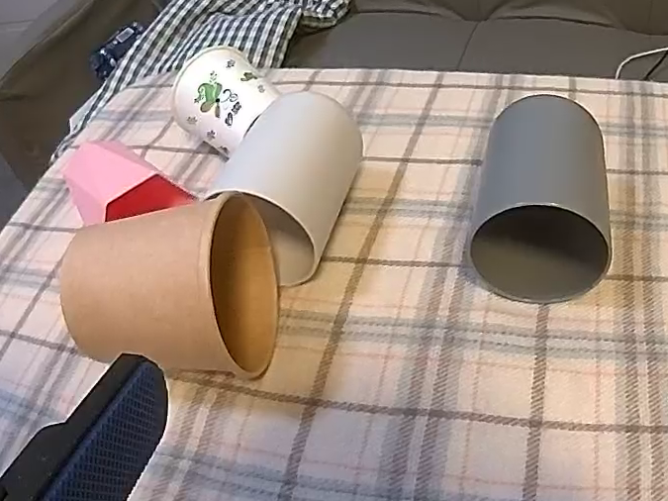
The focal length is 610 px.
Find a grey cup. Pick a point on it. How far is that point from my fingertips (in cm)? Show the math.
Where the fingertips would meet: pixel (429, 354), depth ≈ 12.9 cm
Grey cup: pixel (552, 166), depth ≈ 29.1 cm
Forward = object depth - fingertip depth = 29.1 - 12.9 = 16.2 cm
Right of the fingertips ≈ 6.1 cm
Down from the fingertips ≈ -4.6 cm
Distance = √(forward² + right² + down²) = √(16.2² + 6.1² + (-4.6)²) = 17.9 cm
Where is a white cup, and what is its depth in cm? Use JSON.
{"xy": [217, 99], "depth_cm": 38.3}
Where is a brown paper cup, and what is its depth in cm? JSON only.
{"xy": [173, 287], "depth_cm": 24.1}
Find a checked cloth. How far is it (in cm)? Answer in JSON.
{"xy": [453, 461], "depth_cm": 24.7}
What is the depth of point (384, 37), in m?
0.961
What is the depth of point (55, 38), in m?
0.837
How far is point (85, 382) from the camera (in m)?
0.282
